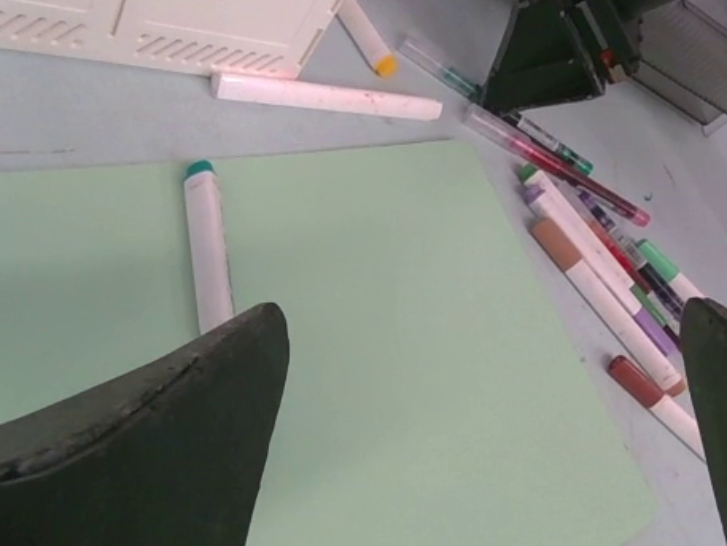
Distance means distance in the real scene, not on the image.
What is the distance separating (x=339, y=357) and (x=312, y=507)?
5.8 cm

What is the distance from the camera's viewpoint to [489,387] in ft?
1.004

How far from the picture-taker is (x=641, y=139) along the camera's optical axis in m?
0.479

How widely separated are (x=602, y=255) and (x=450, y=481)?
16.7 cm

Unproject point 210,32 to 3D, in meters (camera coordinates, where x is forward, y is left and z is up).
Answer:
(0.295, 0.062, 0.100)

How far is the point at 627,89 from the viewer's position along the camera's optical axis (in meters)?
0.502

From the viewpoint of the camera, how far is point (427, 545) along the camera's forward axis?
259 millimetres

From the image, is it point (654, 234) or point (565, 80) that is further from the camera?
point (654, 234)

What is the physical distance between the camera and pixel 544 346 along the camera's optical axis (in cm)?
33.3

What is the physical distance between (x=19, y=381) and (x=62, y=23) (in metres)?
0.135

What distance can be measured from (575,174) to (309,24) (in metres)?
0.190

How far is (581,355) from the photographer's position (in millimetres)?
343

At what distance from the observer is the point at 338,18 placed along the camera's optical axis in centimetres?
37.8

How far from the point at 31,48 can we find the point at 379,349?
177mm

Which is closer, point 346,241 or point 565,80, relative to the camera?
point 346,241

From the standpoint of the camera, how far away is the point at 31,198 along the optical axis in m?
0.256

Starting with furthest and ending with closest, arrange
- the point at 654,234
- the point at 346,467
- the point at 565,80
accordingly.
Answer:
the point at 654,234
the point at 565,80
the point at 346,467

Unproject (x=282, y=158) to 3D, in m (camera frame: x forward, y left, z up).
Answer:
(0.314, 0.035, 0.051)

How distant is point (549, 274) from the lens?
361 mm

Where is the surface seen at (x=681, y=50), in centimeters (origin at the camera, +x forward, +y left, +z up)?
(40.0, -20.2, 14.2)

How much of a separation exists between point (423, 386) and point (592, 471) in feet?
0.308

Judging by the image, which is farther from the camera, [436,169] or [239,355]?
[436,169]

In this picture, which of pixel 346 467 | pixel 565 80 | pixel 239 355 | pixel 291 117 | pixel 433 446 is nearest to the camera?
pixel 239 355
